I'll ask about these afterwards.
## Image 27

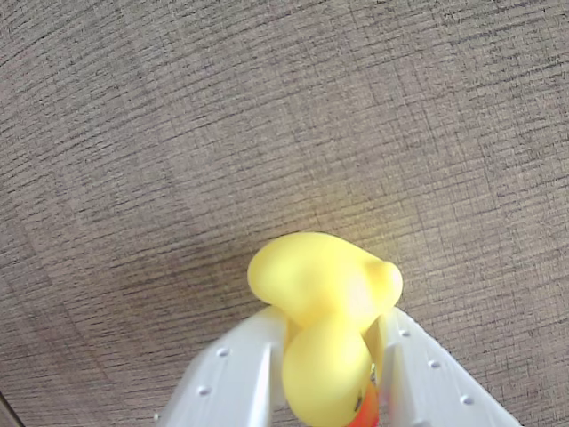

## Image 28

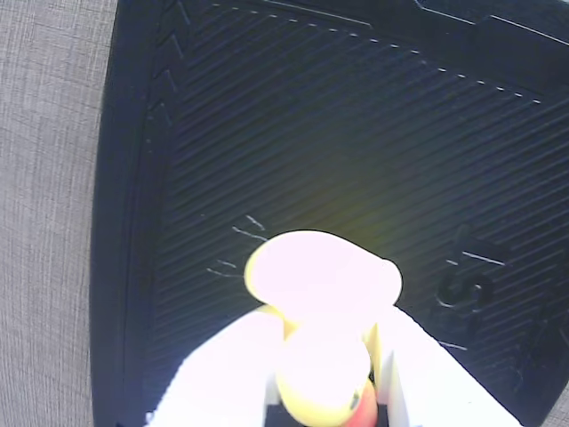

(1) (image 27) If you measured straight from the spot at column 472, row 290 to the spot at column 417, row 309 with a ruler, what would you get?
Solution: 1.4 centimeters
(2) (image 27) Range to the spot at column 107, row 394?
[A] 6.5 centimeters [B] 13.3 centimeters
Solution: [B]
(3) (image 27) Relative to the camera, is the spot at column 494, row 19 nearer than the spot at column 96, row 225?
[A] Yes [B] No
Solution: [A]
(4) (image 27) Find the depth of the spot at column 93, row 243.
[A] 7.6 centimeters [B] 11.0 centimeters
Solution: [B]
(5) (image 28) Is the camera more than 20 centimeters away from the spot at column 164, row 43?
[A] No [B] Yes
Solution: [A]
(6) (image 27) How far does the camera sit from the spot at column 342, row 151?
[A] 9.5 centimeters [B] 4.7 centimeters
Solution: [A]
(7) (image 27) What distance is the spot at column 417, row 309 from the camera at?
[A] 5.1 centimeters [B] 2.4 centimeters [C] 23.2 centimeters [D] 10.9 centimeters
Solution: [D]
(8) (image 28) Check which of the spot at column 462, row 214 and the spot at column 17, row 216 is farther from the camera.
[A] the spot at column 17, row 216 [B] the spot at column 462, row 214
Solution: [A]
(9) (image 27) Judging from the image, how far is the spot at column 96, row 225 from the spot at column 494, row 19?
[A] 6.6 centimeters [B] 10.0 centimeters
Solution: [B]
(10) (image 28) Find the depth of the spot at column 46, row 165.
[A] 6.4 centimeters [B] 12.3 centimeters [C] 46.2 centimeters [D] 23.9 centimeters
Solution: [B]
